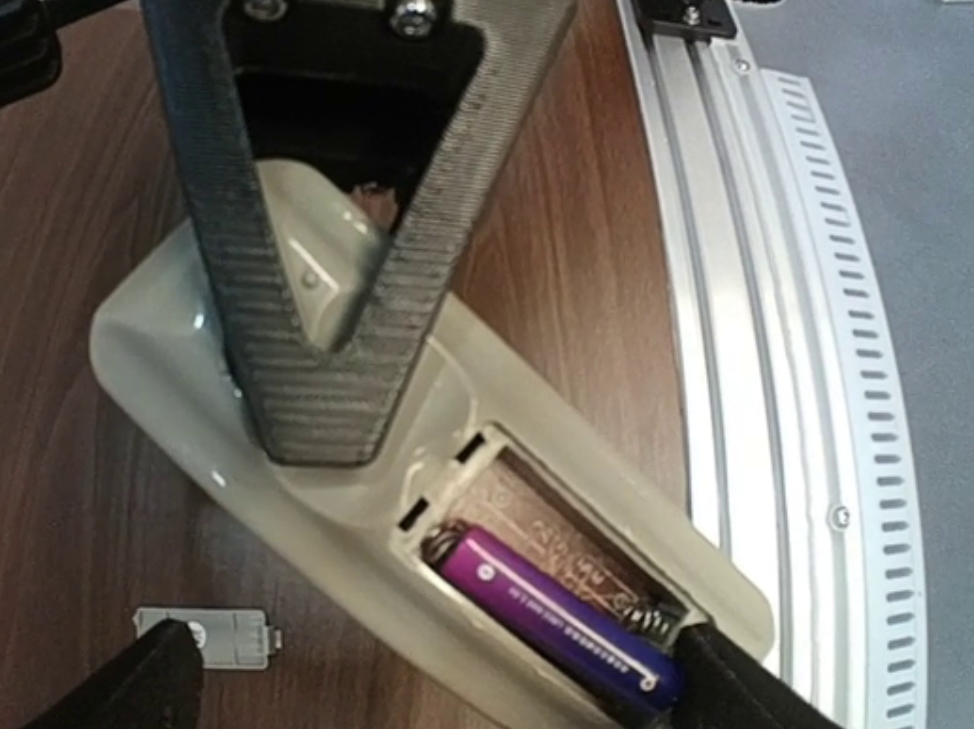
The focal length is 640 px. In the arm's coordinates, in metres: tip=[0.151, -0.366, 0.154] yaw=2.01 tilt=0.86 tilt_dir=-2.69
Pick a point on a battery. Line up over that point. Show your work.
Battery: pixel (628, 675)
Going straight down, the gripper lands at: (435, 664)
Gap right in the picture ≈ 0.030 m
Gap up in the picture ≈ -0.003 m
Picture right, in the arm's axes = (cos(yaw), sin(yaw)) = (cos(2.01), sin(2.01)) = (-0.425, 0.905)
Picture up, in the arm's axes = (-sin(yaw), cos(yaw)) = (-0.905, -0.425)
Move = gap right × picture right + gap up × picture up = 0.030 × (-0.425, 0.905) + (-0.003) × (-0.905, -0.425) = (-0.010, 0.028) m
Target = tip + move = (0.151, -0.366) + (-0.010, 0.028) = (0.141, -0.338) m
Length of the move = √((-0.010)² + 0.028²) = 0.030 m
Lined up already (within 0.02 m)? 0.030 ≥ 0.02, so no
